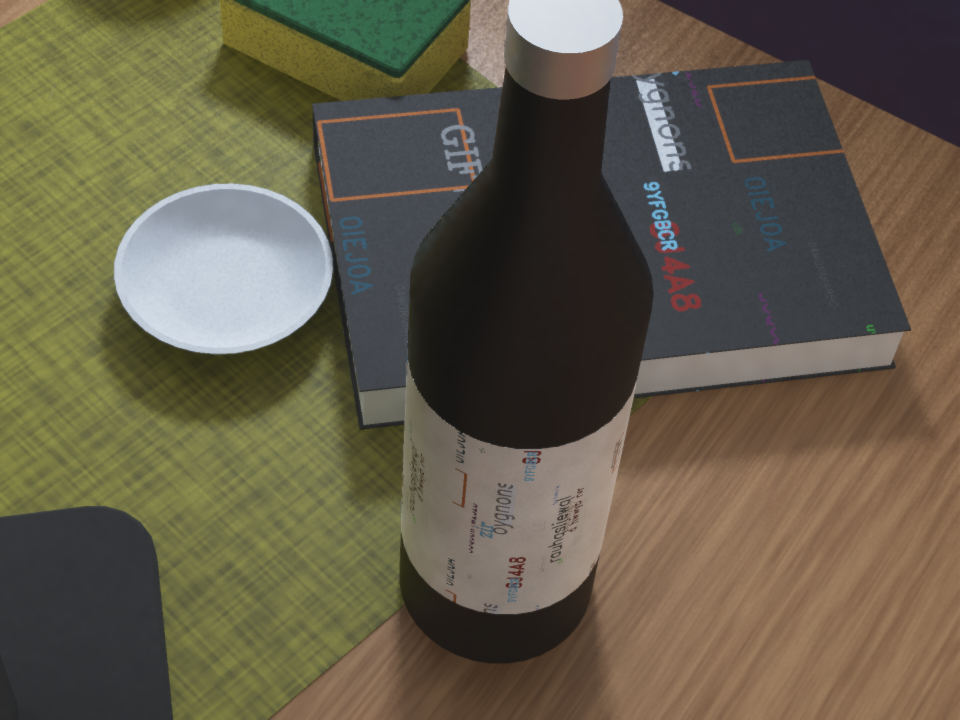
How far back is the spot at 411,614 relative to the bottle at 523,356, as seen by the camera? 6.4 inches more distance.
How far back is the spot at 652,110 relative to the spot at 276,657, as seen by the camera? 5.4 inches more distance.
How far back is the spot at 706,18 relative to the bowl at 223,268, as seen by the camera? 12.6 inches more distance.
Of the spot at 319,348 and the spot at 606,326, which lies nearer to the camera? The spot at 606,326, by the look of it.
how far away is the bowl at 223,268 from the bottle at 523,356 Around 11.3 inches, point to point.
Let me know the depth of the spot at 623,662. 27.9 inches from the camera.
